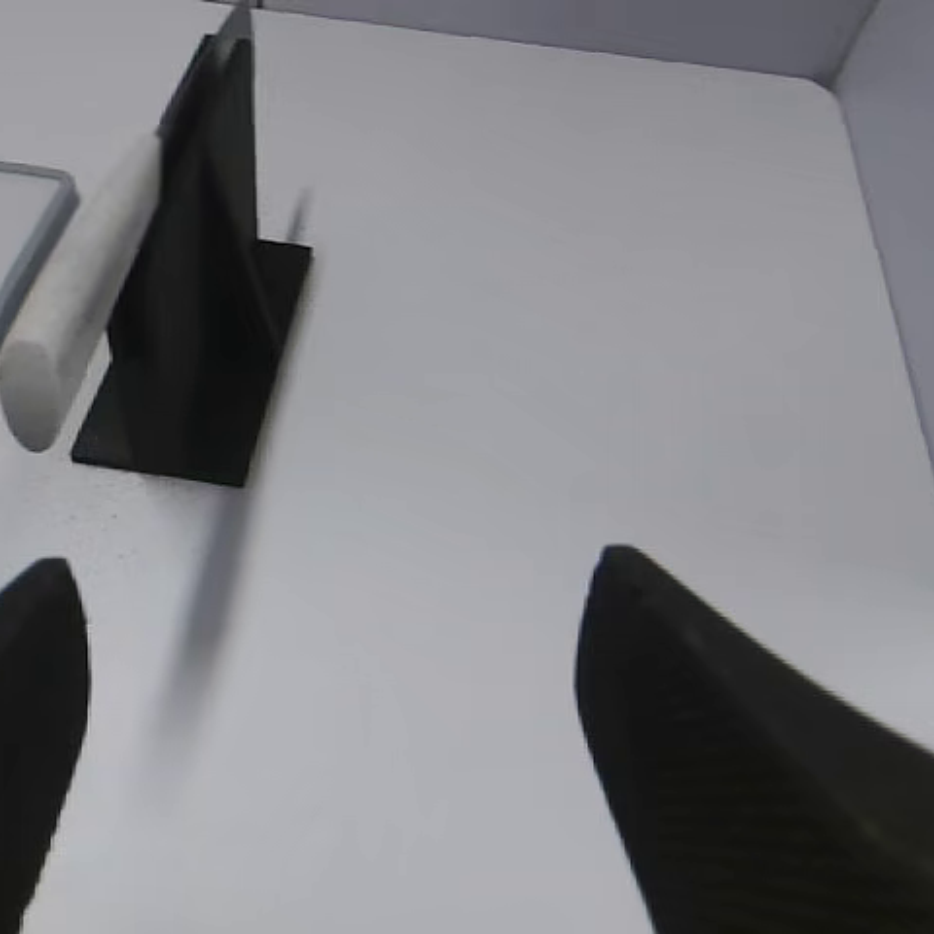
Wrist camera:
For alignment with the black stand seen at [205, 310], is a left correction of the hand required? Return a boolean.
True
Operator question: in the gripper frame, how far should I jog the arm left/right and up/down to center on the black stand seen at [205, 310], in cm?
It's 5.3 centimetres to the left and 4.9 centimetres down.
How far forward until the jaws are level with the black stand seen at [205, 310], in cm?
The black stand seen at [205, 310]: 29.6 centimetres.
